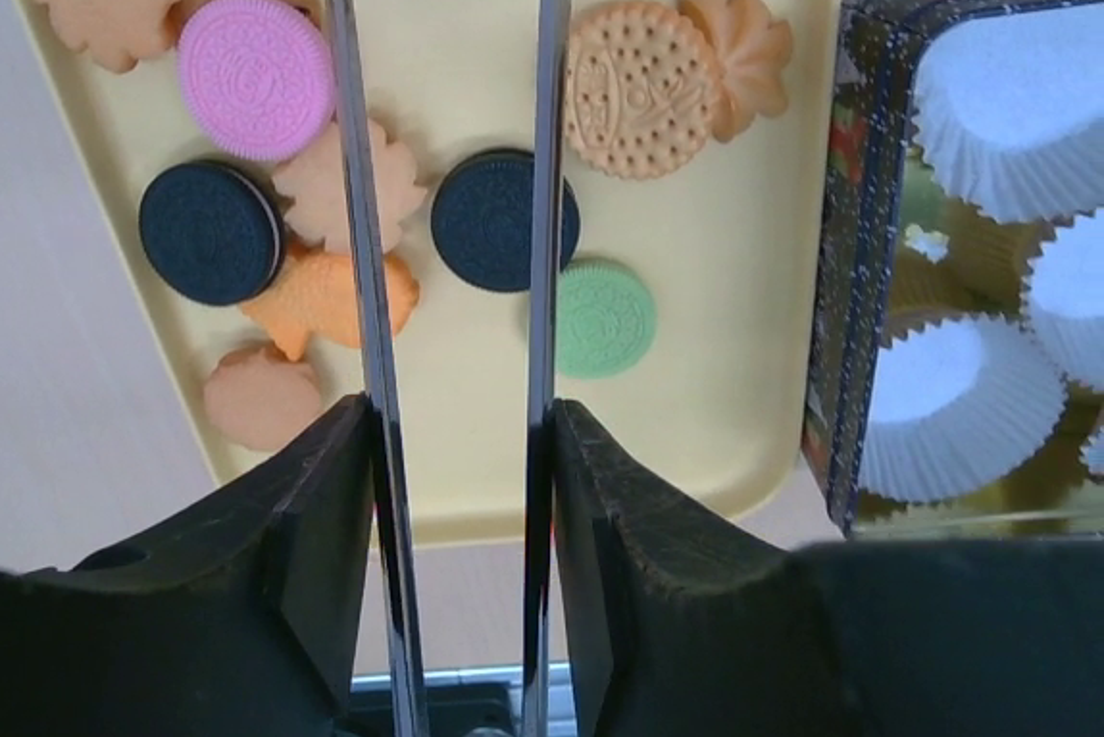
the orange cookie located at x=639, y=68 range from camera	201 millimeters
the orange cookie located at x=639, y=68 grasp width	42 millimeters
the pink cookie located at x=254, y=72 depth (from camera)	205 millimeters
